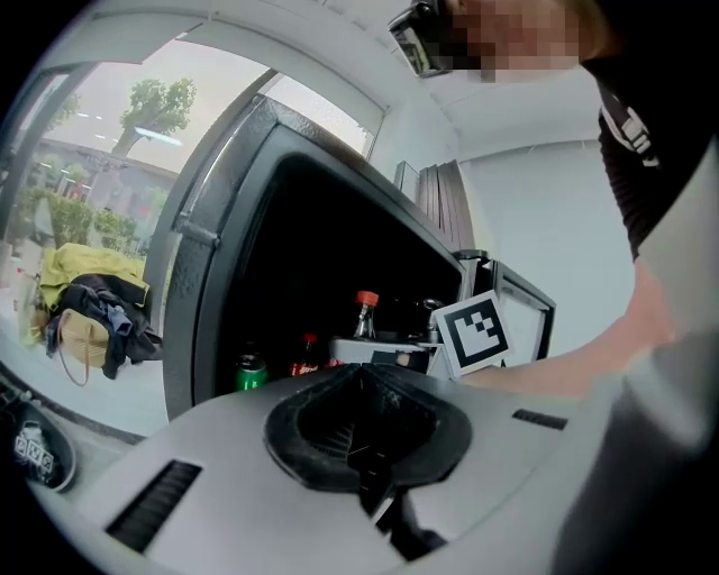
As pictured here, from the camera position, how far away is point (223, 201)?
0.073 meters

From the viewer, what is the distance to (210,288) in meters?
0.075

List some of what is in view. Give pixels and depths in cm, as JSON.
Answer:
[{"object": "green can", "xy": [251, 372], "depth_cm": 20.5}, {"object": "fridge", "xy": [209, 291], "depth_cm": 7.4}]

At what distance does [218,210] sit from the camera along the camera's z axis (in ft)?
0.237

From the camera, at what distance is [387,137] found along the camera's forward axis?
100.0 cm

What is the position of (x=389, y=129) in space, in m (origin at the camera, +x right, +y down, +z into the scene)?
(0.219, -1.187, 1.011)

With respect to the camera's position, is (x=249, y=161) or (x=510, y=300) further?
(x=510, y=300)

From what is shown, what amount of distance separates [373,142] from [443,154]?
0.741 m

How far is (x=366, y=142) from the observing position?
1134 mm

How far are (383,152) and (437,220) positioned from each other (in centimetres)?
66.3

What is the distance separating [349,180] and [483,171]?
7.012 feet

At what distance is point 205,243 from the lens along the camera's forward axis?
6.9 cm

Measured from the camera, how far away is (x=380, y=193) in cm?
14.4

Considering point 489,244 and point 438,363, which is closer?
point 438,363

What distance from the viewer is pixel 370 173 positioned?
136mm

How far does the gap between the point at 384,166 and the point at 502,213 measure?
3.834ft

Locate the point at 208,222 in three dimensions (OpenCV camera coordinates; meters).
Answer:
(-0.081, -0.033, 0.069)
